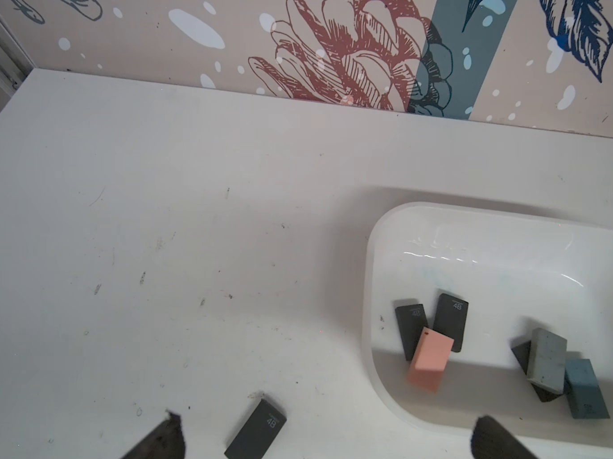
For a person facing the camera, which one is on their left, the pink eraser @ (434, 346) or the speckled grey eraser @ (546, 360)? the speckled grey eraser
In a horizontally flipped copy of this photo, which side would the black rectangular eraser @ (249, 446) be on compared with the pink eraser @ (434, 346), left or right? right
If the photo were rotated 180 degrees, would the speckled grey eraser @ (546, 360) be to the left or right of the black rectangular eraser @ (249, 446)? left
